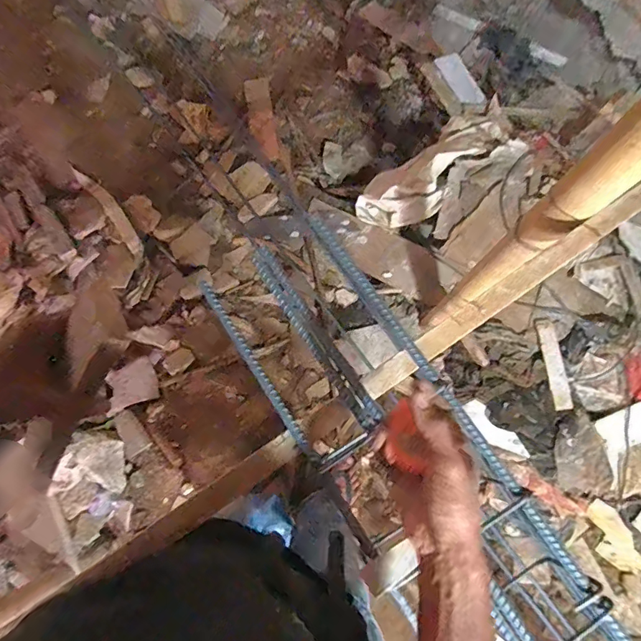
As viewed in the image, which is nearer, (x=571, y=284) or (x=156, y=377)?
(x=571, y=284)

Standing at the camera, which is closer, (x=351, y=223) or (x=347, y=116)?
(x=351, y=223)

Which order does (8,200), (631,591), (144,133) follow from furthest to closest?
(144,133) → (8,200) → (631,591)

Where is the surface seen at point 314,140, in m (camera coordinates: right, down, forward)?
(-0.023, -0.688, 1.683)

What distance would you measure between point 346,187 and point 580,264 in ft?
2.715

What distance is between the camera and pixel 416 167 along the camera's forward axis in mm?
1484

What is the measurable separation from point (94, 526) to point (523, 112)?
1.826m

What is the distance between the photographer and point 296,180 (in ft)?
5.409

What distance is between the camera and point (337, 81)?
171.8 cm

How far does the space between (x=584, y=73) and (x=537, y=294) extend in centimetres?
105.3

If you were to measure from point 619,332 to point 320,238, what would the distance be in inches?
38.51

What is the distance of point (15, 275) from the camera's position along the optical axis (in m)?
1.433

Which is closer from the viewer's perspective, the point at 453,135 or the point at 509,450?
the point at 509,450

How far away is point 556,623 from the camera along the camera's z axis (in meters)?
1.131

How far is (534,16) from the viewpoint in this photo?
1.771m

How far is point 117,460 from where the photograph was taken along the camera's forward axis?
132.1 centimetres

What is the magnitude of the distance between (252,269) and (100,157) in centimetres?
72.5

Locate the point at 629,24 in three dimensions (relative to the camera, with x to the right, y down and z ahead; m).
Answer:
(1.117, -1.070, 1.592)

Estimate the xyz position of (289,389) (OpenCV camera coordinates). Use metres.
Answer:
(-0.102, 0.226, 1.435)

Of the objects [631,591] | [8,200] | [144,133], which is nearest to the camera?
[631,591]

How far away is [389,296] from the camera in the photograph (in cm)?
147.3

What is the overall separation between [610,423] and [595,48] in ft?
4.638

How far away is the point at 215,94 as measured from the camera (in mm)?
1717
